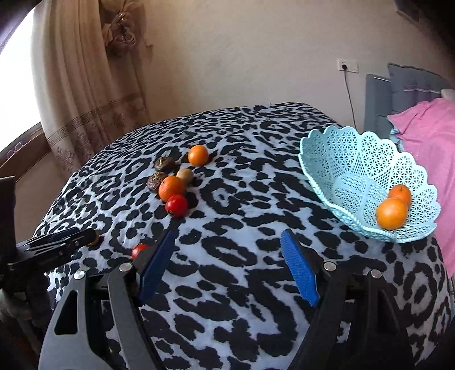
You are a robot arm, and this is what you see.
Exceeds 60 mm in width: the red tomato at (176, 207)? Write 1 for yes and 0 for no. 0
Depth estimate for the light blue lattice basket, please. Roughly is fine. About 225 mm
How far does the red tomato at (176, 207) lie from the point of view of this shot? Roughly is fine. About 214 mm
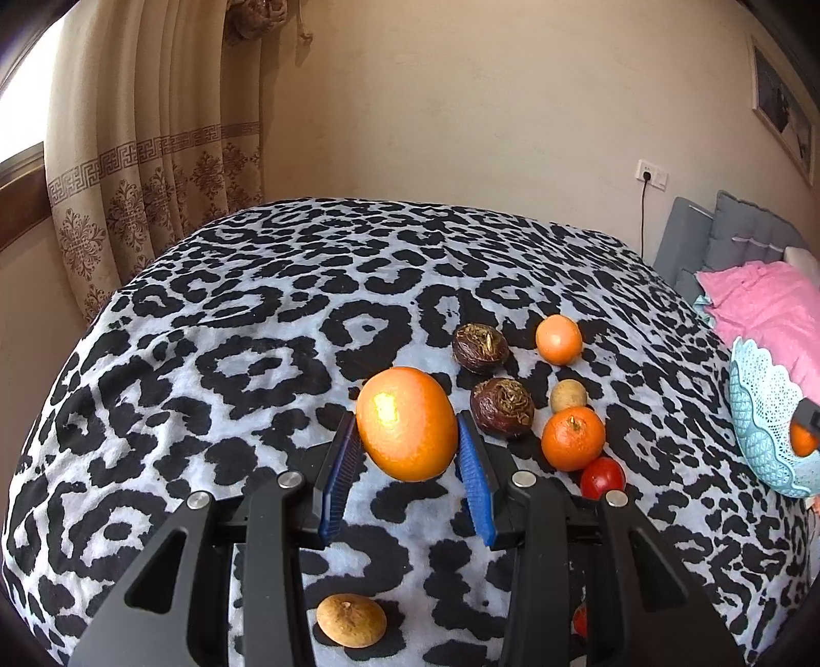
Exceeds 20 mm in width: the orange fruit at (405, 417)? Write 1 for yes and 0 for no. 1
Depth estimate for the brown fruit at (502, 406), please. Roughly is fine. About 174 mm
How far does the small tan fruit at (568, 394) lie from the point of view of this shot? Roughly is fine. About 181 mm
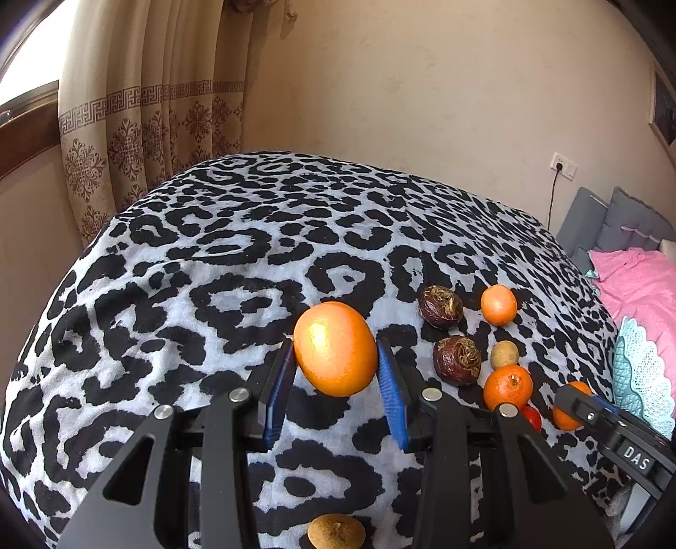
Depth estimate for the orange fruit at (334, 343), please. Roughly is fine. About 101 mm
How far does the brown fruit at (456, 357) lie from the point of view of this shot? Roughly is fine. About 163 mm
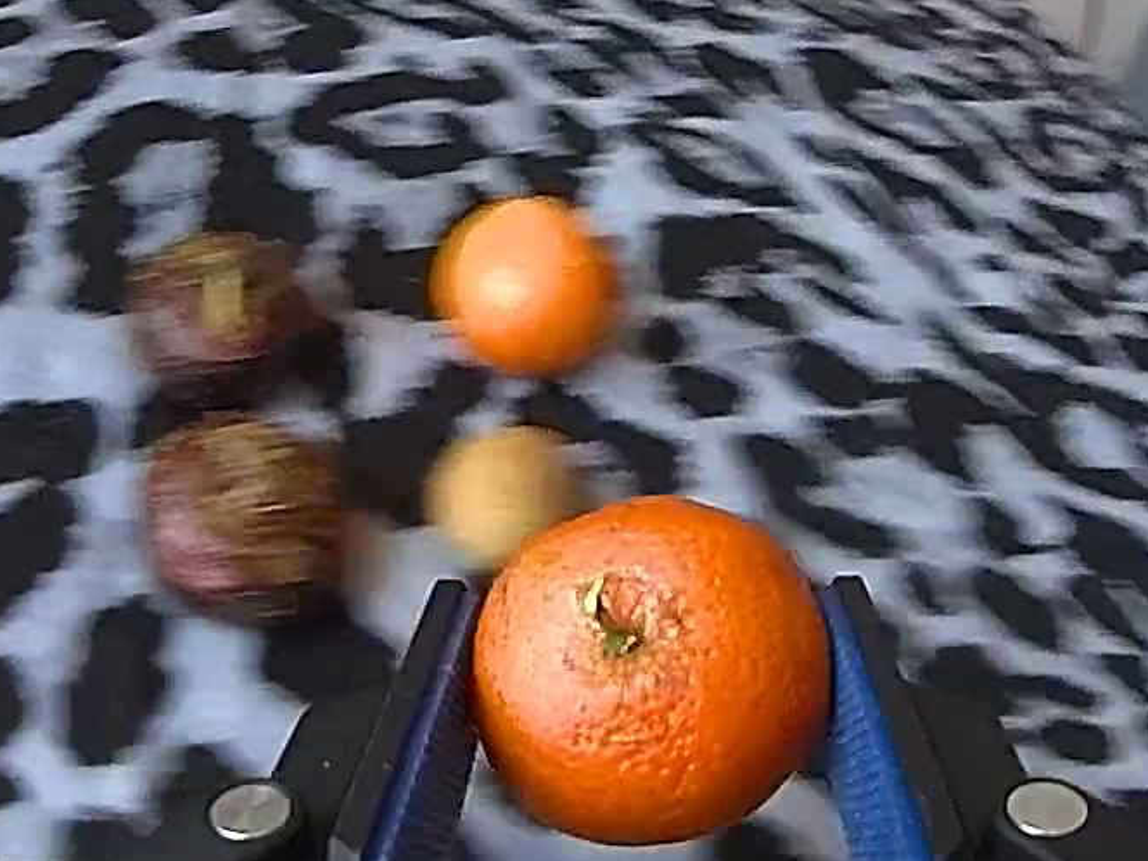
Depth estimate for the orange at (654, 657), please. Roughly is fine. About 98 mm
